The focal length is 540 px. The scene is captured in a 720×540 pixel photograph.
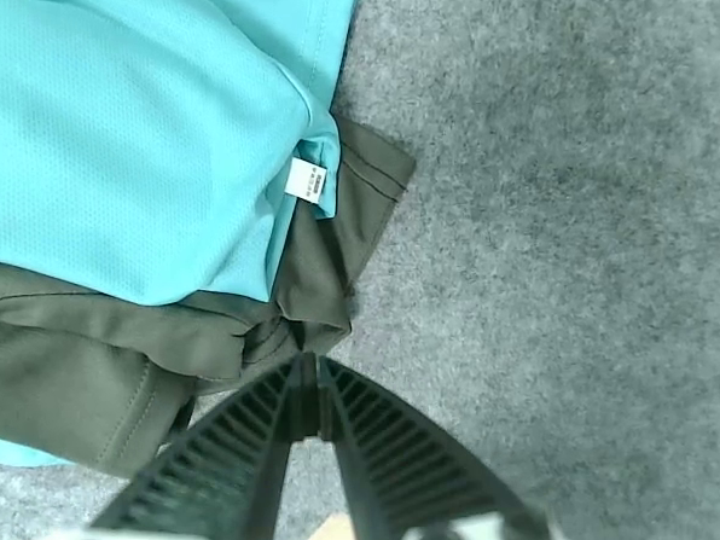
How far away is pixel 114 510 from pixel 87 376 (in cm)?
11.9

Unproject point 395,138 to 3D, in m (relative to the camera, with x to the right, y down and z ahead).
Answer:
(0.014, -0.051, 0.213)

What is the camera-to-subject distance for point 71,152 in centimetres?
16.2

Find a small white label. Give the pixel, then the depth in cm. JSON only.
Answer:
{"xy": [311, 183], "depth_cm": 19.4}

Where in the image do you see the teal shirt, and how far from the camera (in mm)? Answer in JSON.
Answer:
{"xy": [122, 144], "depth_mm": 168}

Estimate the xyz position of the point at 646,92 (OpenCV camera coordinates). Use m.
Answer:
(0.108, -0.067, 0.209)

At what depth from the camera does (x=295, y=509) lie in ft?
0.773

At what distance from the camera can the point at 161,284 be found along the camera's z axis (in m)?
0.175

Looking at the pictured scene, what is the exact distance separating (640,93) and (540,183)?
4.8 cm

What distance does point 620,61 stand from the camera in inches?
8.16

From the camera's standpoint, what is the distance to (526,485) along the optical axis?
0.760ft

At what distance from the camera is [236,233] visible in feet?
0.573

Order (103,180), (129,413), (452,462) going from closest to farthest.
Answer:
1. (452,462)
2. (103,180)
3. (129,413)

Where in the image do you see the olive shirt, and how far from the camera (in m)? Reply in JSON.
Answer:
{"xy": [48, 385], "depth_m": 0.182}

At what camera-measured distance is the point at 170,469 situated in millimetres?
90

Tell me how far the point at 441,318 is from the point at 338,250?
0.051 metres

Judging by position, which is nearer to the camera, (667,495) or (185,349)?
(185,349)

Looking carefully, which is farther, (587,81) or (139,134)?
(587,81)

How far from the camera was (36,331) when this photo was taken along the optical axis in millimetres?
176

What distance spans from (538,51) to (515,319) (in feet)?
0.338
